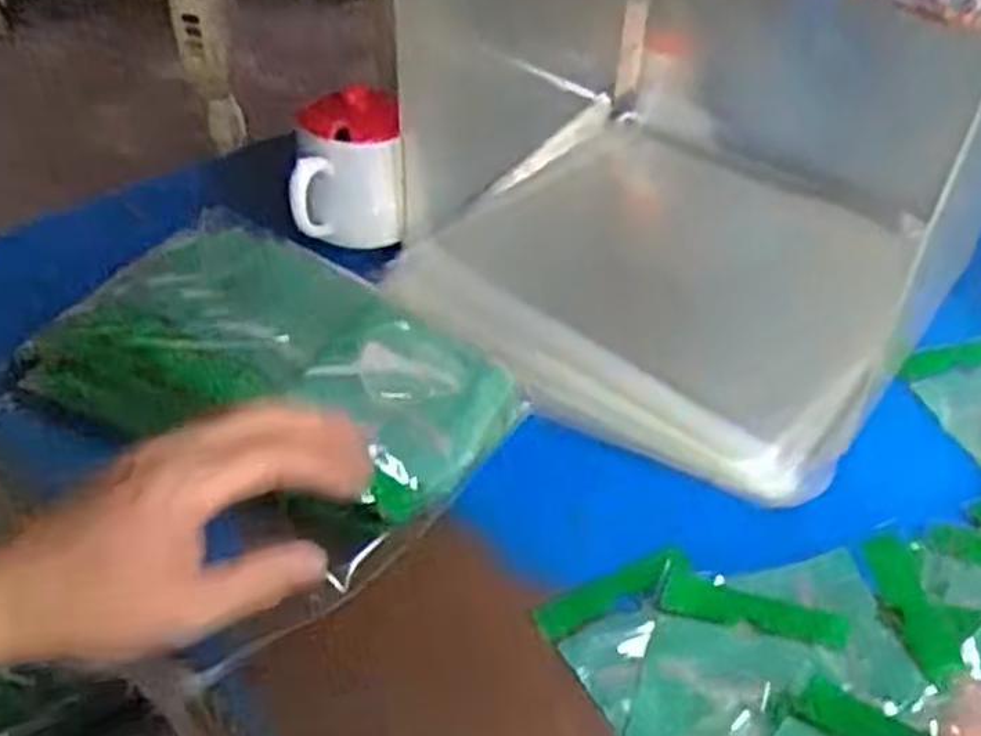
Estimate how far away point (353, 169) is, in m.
0.679
